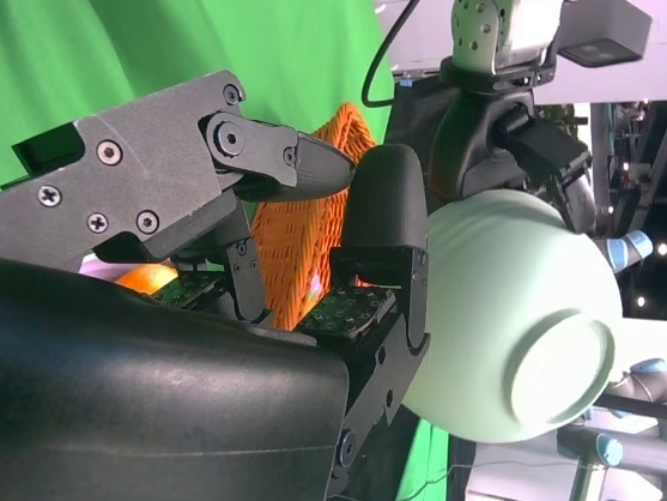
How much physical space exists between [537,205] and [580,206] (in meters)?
0.030

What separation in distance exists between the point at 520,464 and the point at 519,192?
1.757 metres

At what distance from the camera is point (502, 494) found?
5.724 ft

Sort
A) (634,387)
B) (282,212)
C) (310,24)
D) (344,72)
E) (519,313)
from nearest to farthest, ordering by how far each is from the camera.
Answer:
(519,313), (282,212), (310,24), (344,72), (634,387)

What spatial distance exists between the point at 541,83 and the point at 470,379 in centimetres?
21.5

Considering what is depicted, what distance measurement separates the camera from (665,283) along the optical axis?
481.6 cm

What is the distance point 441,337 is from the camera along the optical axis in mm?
308

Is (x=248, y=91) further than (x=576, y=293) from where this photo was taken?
Yes

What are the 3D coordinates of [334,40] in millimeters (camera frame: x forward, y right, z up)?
(596, 2, 270)

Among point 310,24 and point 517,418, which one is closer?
point 517,418

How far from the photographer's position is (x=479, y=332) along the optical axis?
29.8 centimetres

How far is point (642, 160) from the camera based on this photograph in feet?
15.635

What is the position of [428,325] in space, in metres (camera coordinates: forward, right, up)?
(0.313, 0.064, -0.051)

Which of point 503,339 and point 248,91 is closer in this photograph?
point 503,339

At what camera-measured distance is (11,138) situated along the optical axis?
23.5 cm

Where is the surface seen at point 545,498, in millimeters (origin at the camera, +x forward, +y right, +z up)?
(1687, 793, -927)

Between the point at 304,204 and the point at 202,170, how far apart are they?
283 millimetres

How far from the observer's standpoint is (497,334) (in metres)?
0.295

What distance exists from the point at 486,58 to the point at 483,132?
51 millimetres

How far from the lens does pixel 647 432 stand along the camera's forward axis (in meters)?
1.500

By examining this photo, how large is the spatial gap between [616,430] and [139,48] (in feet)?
5.904

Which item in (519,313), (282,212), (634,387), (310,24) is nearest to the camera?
(519,313)

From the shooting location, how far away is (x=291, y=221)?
0.391 m
